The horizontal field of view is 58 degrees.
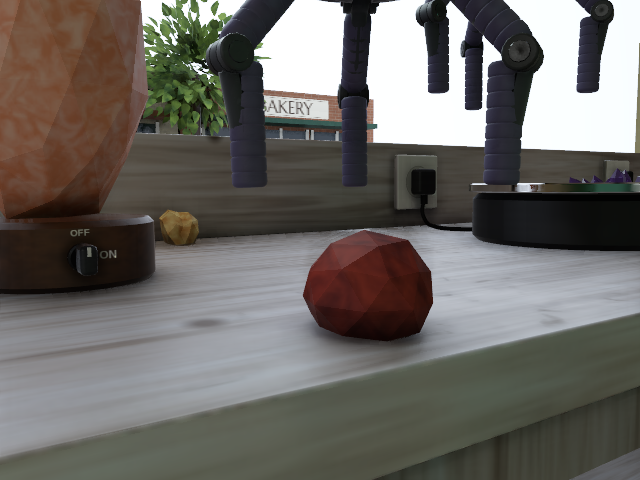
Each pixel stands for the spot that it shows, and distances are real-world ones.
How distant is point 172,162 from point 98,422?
57.1 cm

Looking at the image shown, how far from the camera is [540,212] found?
58.2 cm

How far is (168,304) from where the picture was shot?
0.326 meters

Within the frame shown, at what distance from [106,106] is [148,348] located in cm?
20.9

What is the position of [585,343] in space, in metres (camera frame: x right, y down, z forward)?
(0.125, 0.049, 0.271)

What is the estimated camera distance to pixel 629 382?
0.966 ft

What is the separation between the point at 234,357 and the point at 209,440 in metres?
0.055

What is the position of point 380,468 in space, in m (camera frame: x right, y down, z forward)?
(0.022, 0.083, 0.209)

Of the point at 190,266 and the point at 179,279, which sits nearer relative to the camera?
the point at 179,279

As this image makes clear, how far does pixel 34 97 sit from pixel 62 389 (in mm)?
235

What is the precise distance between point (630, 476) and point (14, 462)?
1.107m

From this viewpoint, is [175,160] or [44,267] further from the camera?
[175,160]

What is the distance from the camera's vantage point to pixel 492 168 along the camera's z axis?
22.5cm

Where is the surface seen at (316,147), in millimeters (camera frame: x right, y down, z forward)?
(-5, -131, 811)

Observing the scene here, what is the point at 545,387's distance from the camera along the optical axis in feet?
0.844

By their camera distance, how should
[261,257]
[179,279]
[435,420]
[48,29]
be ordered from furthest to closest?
[261,257] → [179,279] → [48,29] → [435,420]

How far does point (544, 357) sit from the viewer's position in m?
0.255

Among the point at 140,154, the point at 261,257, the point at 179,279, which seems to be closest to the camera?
the point at 179,279

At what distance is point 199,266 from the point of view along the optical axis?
47.8 centimetres

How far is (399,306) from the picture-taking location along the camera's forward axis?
241mm

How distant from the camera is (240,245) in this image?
64.3 centimetres

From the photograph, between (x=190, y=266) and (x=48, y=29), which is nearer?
(x=48, y=29)

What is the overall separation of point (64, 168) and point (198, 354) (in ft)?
0.710
